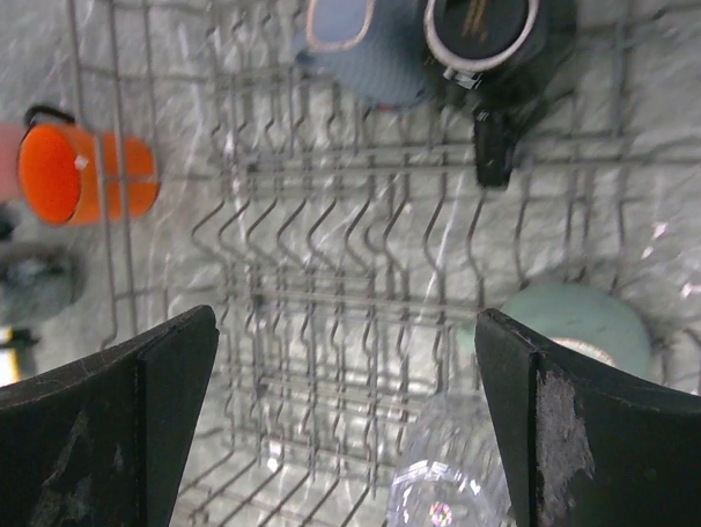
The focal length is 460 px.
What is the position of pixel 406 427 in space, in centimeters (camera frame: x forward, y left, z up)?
(37.2, -4.6, -13.5)

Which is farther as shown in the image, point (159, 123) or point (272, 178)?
point (159, 123)

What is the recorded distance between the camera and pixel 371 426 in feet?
1.270

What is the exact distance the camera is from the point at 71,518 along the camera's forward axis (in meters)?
0.077

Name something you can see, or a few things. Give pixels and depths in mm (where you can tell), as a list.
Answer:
- rack (309,254): 391 mm
- mint mug (574,323): 248 mm
- grey mug (345,27): 244 mm
- glass (447,502)

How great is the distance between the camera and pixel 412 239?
0.348 meters

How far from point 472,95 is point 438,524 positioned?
0.239 meters

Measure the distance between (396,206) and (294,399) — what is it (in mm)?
201

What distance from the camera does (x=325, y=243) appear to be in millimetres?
383

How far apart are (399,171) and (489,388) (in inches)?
9.31

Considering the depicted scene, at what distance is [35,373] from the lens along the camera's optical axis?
609mm

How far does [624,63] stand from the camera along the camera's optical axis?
0.890 feet

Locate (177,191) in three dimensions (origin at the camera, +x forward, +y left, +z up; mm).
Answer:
(449, 169, 70)

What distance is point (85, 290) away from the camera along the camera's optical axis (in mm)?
536

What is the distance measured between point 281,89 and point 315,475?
345mm

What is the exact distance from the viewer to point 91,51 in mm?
476

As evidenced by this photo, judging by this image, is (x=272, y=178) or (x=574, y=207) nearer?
(x=574, y=207)

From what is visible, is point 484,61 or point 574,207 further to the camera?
point 574,207
